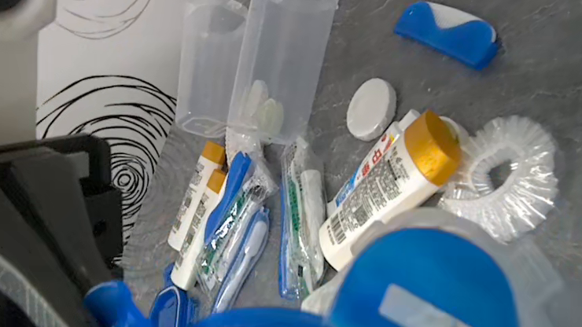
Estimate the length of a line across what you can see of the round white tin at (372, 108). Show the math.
Real size ≈ 4.7 cm
Edge pixels: (359, 140), (384, 80)
Apparent size = √((384 − 359)² + (140 − 80)²) = 65 px
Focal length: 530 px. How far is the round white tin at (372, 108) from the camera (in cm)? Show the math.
Distance = focal length × real size / apparent size = 530 × 4.7 / 65 = 38.3 cm
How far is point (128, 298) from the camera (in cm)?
13.0
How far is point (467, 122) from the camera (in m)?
0.334
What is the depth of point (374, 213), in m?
0.335
